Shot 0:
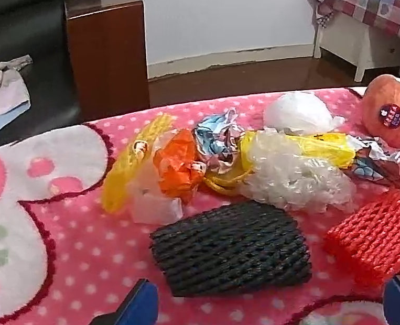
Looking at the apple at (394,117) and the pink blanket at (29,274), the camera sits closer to the pink blanket.
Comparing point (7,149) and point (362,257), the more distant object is point (7,149).
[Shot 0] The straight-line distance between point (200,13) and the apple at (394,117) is 139.2 centimetres.
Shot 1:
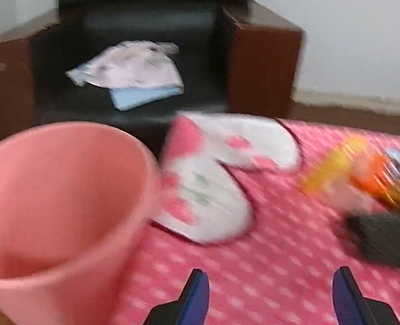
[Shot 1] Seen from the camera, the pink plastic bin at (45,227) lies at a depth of 37.6 centimetres.
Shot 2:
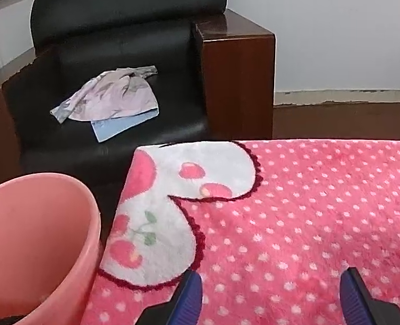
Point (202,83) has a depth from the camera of 80.9 centimetres.
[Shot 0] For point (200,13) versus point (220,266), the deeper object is point (200,13).
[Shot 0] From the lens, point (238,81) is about 156.2 centimetres away.
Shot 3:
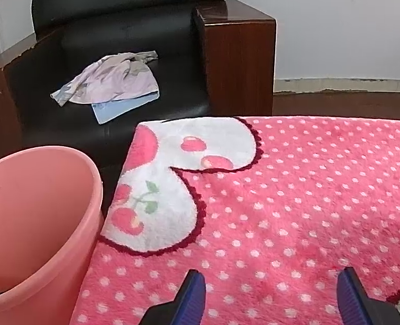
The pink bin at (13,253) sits 36.7 centimetres from the camera.
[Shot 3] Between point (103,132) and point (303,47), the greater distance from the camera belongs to point (303,47).
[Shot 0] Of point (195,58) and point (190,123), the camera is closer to point (190,123).
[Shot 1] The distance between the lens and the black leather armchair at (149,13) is 113.7 centimetres.
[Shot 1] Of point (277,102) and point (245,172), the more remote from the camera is point (277,102).
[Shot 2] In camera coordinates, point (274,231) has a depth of 28.4 centimetres.
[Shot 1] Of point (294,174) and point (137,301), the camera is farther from point (294,174).
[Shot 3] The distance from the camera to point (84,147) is 80.8 centimetres.
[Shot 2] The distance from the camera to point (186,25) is 116.7 centimetres.
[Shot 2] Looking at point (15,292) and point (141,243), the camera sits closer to point (141,243).
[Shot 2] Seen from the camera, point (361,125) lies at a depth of 143.5 centimetres.
